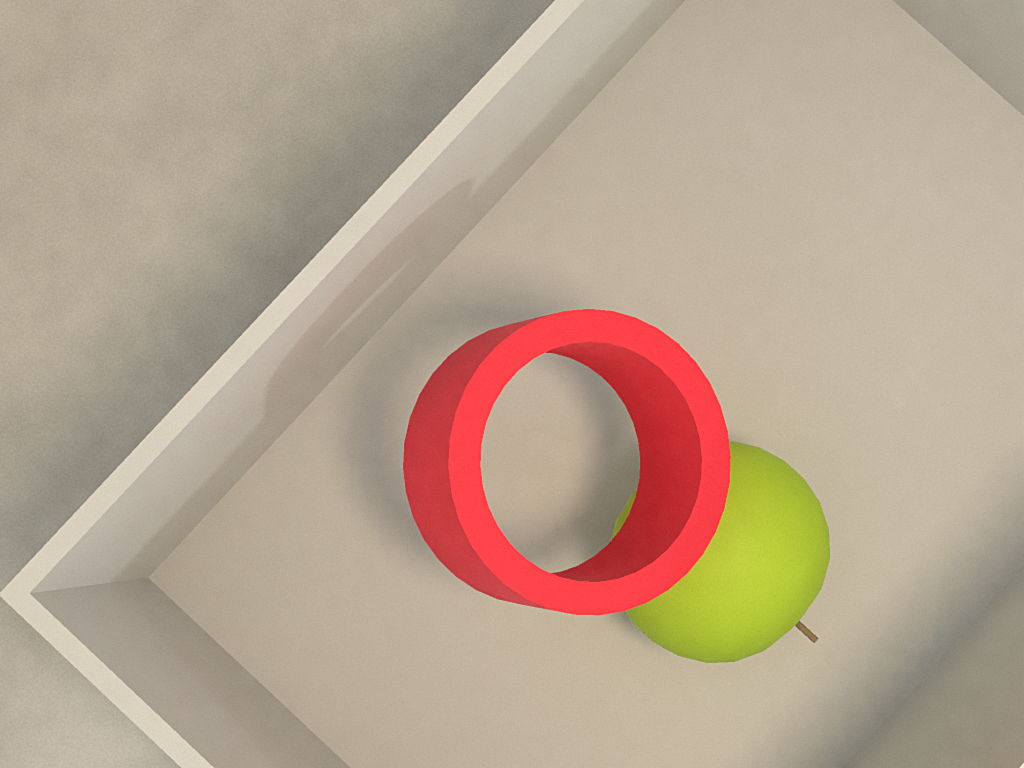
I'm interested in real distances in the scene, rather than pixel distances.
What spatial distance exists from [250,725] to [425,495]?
0.354 feet

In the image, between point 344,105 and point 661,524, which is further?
point 344,105

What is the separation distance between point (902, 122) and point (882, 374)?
0.331ft

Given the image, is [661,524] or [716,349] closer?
[661,524]

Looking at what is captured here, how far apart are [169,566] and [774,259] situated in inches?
10.46

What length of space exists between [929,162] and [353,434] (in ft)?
0.82

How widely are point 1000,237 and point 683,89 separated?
0.14m

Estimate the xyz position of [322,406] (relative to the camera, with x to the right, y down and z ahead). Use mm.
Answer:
(-74, 9, 686)

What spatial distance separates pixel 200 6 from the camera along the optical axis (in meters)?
0.70

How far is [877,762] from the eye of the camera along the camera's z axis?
640mm

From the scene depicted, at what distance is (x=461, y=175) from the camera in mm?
582

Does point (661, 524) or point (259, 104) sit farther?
point (259, 104)

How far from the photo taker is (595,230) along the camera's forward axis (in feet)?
2.27

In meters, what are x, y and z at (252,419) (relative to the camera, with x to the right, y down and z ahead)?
(-0.090, 0.012, 0.605)

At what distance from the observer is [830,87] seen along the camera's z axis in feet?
2.28

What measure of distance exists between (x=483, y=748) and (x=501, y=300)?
0.571 ft

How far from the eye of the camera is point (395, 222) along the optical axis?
549 millimetres

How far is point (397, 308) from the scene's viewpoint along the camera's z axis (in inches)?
27.03

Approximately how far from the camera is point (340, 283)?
55.0 cm

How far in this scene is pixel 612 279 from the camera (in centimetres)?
69.0

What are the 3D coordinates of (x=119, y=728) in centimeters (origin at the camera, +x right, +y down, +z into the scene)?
(-15.2, 13.4, 67.9)
